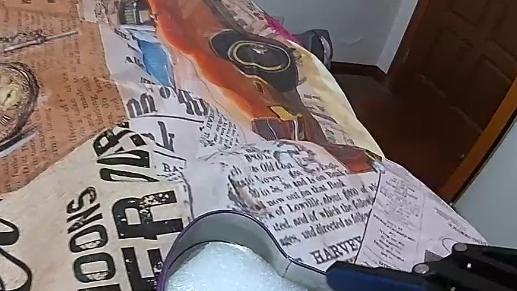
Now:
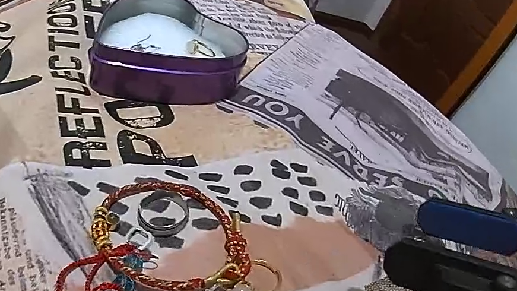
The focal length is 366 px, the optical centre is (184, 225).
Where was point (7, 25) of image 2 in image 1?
[15, 230]
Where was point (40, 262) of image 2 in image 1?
out of view
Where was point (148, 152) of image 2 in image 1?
out of view
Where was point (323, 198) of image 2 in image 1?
out of view
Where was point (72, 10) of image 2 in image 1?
[104, 243]
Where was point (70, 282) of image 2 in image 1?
out of view
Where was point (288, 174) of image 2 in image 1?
out of view
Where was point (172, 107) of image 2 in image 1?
out of view
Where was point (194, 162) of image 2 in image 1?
out of view
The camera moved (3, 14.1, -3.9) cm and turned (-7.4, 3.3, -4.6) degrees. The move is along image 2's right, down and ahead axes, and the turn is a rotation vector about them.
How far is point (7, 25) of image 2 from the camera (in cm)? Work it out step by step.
Match in image 1: (15, 230)
Lens distortion: too large to triangulate
Depth by eye ≈ 26.1 cm
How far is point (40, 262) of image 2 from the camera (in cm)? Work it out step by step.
Match in image 1: out of view, so can't triangulate
Depth by eye ≈ 12.4 cm
